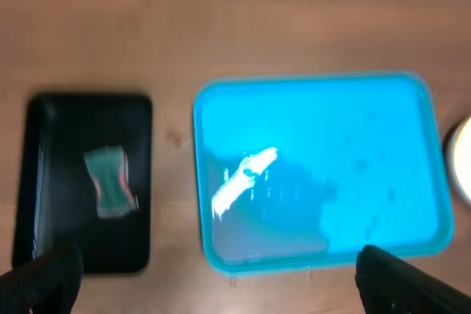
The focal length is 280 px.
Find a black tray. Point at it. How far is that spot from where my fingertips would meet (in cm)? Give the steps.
Where the fingertips would meet: pixel (217, 258), depth ≈ 9.5 cm
Black tray: pixel (78, 123), depth ≈ 45.3 cm
Forward = object depth − fingertip depth = 45.3 − 9.5 = 35.8 cm
Right of the fingertips ≈ -22.7 cm
Down from the fingertips ≈ -8.9 cm
Total distance = √(forward² + right² + down²) = √(35.8² + (-22.7)² + (-8.9)²) = 43.3 cm
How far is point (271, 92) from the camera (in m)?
0.48
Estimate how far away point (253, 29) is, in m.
0.50
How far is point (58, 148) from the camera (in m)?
0.44
